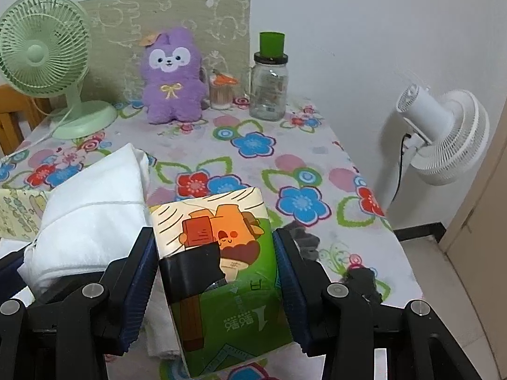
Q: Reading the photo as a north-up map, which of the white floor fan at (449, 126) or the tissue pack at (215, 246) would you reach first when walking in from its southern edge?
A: the tissue pack
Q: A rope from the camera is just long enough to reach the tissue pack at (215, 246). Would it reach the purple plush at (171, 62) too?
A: no
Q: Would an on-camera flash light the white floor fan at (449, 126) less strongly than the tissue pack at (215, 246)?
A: yes
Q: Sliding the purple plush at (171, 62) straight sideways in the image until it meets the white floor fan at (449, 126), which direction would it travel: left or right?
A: right
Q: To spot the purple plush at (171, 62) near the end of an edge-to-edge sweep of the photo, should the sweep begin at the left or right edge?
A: right
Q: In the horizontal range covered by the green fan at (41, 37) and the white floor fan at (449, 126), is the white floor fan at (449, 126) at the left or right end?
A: right
